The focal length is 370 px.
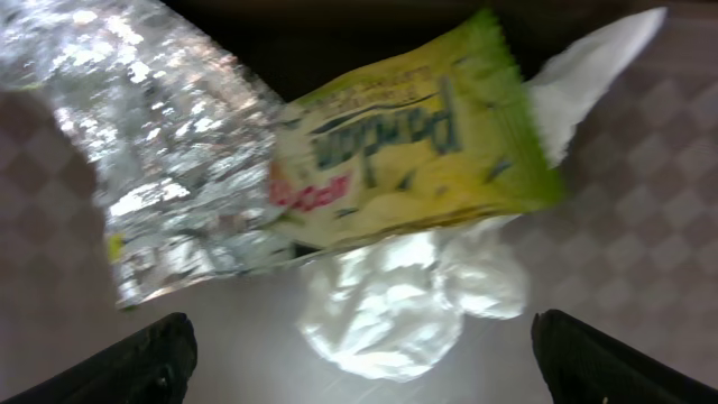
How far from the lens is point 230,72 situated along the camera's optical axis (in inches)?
3.95

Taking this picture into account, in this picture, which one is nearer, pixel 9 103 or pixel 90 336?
pixel 9 103

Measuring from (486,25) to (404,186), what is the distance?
0.050 meters

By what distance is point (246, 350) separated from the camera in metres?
0.143

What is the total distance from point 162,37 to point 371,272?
0.281 ft

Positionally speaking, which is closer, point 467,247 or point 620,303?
point 467,247

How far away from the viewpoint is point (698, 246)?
0.137 metres

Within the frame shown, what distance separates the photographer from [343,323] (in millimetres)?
110

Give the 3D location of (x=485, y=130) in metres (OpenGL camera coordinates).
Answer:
(0.030, 0.018, -0.089)

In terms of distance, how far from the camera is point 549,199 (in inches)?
3.09

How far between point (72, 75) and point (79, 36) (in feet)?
0.038

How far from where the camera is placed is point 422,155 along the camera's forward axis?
0.092 meters

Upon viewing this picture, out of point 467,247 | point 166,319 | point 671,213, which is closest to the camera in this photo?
point 166,319

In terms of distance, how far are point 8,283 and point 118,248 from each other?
2.90 inches

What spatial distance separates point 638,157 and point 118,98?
169mm

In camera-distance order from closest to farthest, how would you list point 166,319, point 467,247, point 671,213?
1. point 166,319
2. point 467,247
3. point 671,213

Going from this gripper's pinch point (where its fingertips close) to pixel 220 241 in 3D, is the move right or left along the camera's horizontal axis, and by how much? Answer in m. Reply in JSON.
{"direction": "left", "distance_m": 0.037}

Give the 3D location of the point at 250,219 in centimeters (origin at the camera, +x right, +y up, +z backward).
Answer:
(-3.0, -0.4, -9.9)

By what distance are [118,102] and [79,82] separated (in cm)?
1.1

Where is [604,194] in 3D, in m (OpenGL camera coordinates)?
(0.087, 0.003, -0.131)

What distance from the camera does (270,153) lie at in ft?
0.329

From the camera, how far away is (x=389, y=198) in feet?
0.299

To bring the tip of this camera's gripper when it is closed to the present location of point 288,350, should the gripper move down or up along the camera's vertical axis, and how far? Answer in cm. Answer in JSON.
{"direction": "down", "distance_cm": 2.5}

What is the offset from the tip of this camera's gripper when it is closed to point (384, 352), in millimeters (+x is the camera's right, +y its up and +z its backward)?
(8, -12, -15)

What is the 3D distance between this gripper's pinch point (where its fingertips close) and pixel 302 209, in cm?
3.5

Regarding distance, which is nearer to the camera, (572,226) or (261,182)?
(261,182)

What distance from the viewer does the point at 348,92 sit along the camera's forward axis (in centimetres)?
10.3
